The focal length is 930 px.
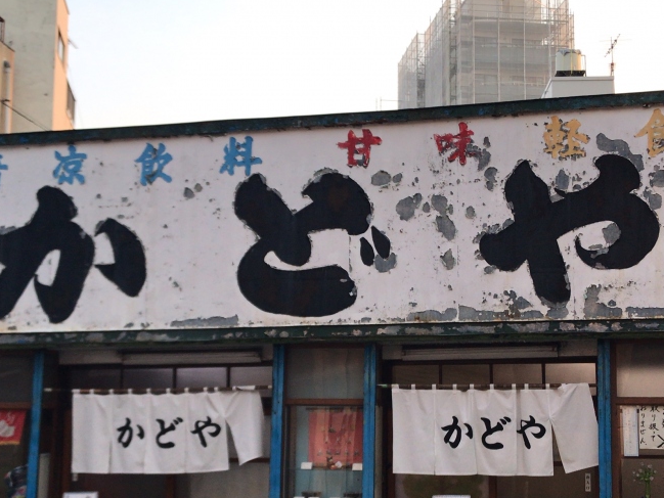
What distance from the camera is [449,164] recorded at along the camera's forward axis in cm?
1109

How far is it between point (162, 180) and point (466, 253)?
400cm

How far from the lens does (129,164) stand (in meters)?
12.2

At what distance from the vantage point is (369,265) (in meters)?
11.1

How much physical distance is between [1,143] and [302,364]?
5.01m

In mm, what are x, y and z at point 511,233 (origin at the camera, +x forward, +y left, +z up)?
(10730, -2069, 173)

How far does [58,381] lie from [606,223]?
7.40m

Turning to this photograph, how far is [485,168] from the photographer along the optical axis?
11.0m

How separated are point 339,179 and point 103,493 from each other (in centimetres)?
518

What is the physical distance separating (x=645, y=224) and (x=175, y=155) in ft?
19.0

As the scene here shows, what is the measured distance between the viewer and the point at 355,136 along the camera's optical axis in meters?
11.4

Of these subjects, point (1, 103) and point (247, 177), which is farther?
point (1, 103)

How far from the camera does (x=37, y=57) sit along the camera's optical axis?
33934 millimetres

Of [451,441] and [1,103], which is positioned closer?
[451,441]

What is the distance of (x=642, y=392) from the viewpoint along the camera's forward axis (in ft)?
34.1

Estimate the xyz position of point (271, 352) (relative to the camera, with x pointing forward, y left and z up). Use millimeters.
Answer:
(11732, 761, -1311)

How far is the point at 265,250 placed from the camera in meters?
11.4

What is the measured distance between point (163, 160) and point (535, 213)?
187 inches

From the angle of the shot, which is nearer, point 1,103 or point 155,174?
point 155,174

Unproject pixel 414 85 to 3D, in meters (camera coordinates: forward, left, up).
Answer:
(48.68, -4.29, 8.38)

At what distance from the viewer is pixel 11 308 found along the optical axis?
12138mm
